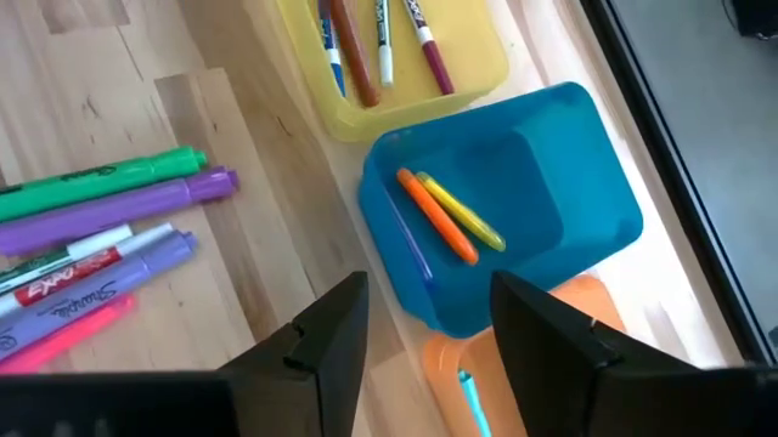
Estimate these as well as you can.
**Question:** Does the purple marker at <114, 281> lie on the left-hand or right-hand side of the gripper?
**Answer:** left

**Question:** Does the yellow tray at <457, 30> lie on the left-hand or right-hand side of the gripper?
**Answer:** right

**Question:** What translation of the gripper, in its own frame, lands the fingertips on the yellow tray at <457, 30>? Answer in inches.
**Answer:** right: 1.4, up: 3.3 and forward: 9.7

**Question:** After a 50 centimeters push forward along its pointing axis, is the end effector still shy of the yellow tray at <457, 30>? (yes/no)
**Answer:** no

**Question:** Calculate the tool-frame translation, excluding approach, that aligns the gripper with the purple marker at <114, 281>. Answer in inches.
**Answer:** left: 6.5 and down: 2.1

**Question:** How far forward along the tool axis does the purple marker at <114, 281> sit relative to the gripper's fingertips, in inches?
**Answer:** 3.6

